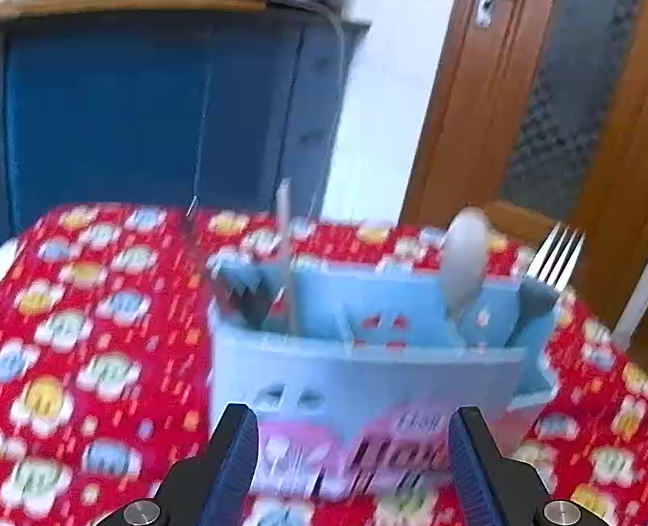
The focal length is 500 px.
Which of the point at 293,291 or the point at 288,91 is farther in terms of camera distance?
the point at 288,91

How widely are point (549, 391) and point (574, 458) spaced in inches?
3.34

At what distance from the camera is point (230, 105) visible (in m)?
1.05

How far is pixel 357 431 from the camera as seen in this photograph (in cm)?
22.7

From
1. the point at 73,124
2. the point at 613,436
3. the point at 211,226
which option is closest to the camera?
the point at 613,436

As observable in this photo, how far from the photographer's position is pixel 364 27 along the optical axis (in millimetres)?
1505

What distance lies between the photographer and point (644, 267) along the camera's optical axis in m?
1.41

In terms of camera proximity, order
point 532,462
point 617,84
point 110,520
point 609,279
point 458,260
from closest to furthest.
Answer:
point 110,520 < point 458,260 < point 532,462 < point 617,84 < point 609,279

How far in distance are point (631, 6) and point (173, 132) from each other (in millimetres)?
1325

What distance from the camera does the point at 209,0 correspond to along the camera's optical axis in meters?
0.81

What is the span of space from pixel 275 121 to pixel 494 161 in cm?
71.2

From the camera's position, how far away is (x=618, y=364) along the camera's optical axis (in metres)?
0.40

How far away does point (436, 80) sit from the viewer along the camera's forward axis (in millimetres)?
1478

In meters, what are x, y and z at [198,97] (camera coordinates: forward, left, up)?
(0.945, 0.255, 0.334)

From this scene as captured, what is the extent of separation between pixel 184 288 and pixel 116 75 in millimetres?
510

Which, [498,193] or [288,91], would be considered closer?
[288,91]

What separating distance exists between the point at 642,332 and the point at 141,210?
1.49 meters

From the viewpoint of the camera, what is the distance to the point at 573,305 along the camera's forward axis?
48.9cm

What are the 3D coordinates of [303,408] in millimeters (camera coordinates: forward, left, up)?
(217, 9, -65)

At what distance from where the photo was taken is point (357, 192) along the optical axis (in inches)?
69.51

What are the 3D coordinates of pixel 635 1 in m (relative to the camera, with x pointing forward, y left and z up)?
(1.118, -0.910, 0.805)

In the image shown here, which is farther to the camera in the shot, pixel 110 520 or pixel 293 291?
pixel 293 291

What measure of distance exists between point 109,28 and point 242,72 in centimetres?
42.4
